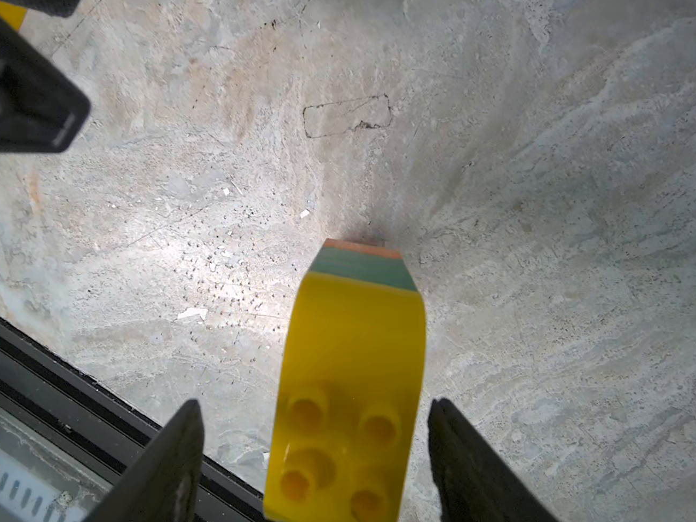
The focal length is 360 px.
How far does the round-topped yellow brick at (350, 372) sit to either side of the jaws?

0.009 m to the right or so.

camera view, up or down, to get the fingers pointed at the round-topped yellow brick at (350, 372)

I'd say up.

